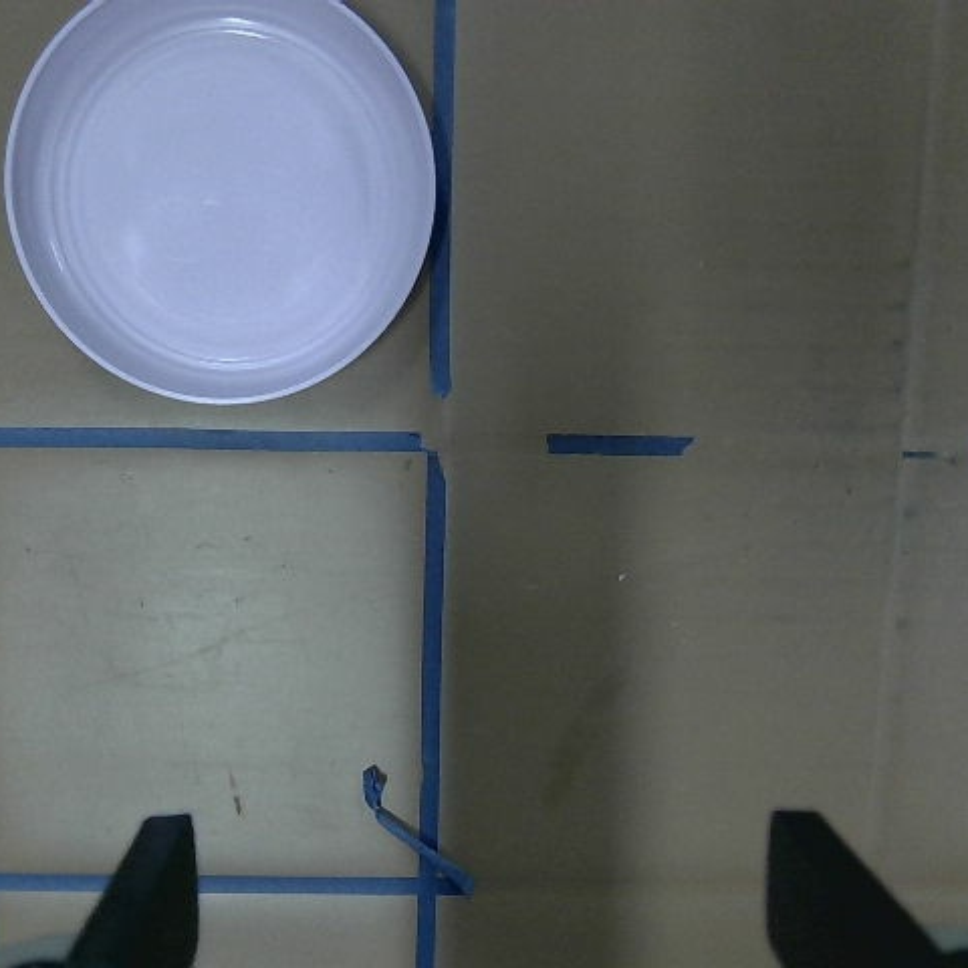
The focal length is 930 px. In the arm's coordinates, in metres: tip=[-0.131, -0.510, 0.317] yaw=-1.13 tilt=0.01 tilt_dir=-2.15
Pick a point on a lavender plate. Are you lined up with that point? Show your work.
Lavender plate: at (218, 194)
Going straight down, the gripper lands at: (434, 525)
Gap right in the image ~ -0.104 m
Gap up in the image ~ 0.165 m
Image right, in the arm's axes = (cos(yaw), sin(yaw)) = (cos(-1.13), sin(-1.13)) = (0.427, -0.904)
Image up, in the arm's axes = (-sin(yaw), cos(yaw)) = (0.904, 0.427)
Move = gap right * image right + gap up * image up = -0.104 * (0.427, -0.904) + 0.165 * (0.904, 0.427) = (0.105, 0.164) m
Target = tip + move = (-0.131, -0.510) + (0.105, 0.164) = (-0.026, -0.346) m
Distance to move = sqrt(0.105**2 + 0.164**2) = 0.195 m
Lined up (within 0.02 m)? 0.195 >= 0.02, so no
